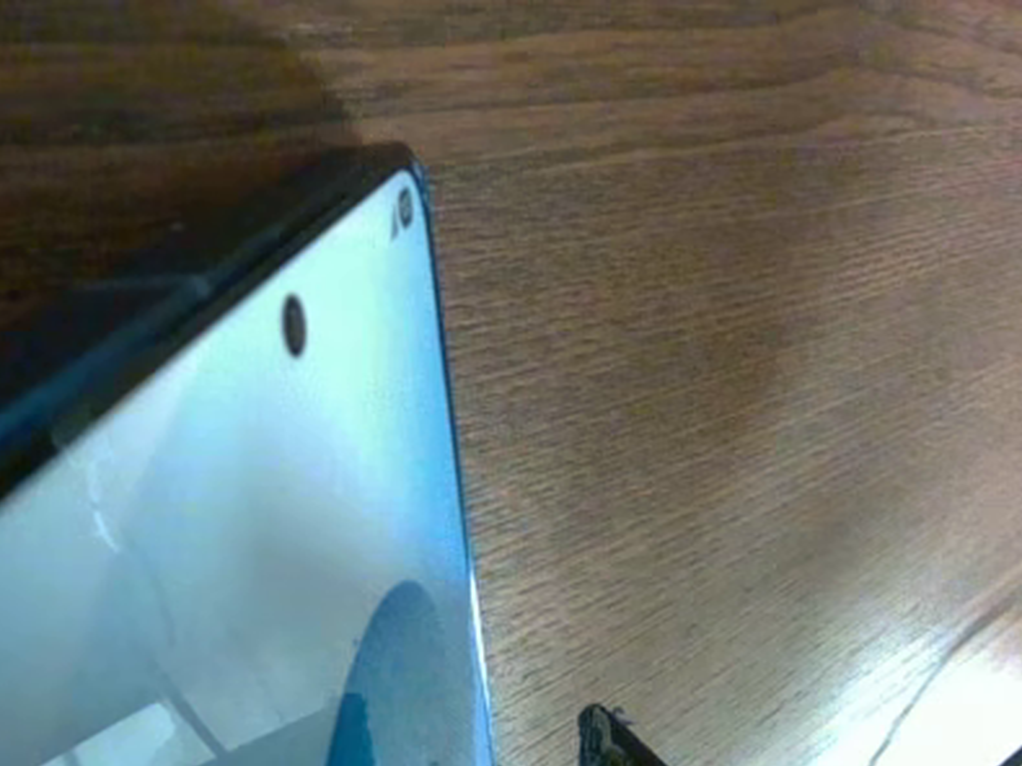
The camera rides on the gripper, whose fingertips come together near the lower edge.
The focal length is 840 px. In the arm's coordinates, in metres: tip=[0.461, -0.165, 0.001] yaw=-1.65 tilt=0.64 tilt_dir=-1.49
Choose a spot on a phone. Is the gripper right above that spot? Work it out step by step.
Phone: at (50, 663)
Where the gripper would land: (421, 748)
Error right in the picture ≈ -0.037 m
Error up in the picture ≈ 0.028 m
Picture right, in the arm's axes = (cos(yaw), sin(yaw)) = (cos(-1.65), sin(-1.65)) = (-0.079, -0.997)
Picture up, in the arm's axes = (-sin(yaw), cos(yaw)) = (0.997, -0.079)
Move = error right · picture right + error up · picture up = -0.037 · (-0.079, -0.997) + 0.028 · (0.997, -0.079) = (0.031, 0.035) m
Target = tip + move = (0.461, -0.165) + (0.031, 0.035) = (0.492, -0.130) m
Distance to move = √(0.031² + 0.035²) = 0.047 m
Lined up (within 0.02 m)? 0.047 ≥ 0.02, so no
